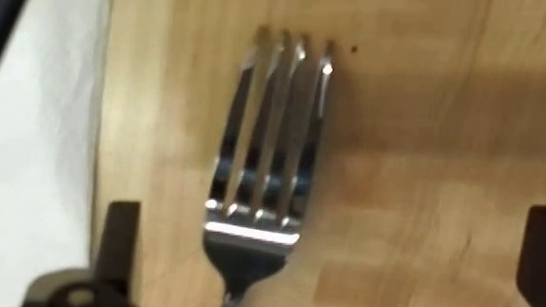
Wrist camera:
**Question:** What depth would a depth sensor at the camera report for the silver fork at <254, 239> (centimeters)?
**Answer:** 19.3 cm

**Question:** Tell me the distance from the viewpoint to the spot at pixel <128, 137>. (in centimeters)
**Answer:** 19.9 cm

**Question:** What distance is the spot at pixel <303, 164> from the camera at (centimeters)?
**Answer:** 18.8 cm

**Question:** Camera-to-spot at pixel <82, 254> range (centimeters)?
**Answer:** 21.1 cm

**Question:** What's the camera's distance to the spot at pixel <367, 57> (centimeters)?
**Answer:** 18.5 cm

